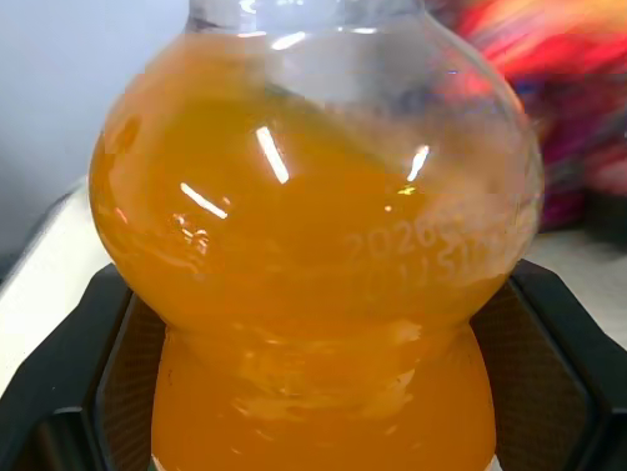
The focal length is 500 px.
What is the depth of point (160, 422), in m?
0.077
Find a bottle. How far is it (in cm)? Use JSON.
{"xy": [296, 381], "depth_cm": 6.8}
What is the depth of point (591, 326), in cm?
6.7
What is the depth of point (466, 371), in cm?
7.5
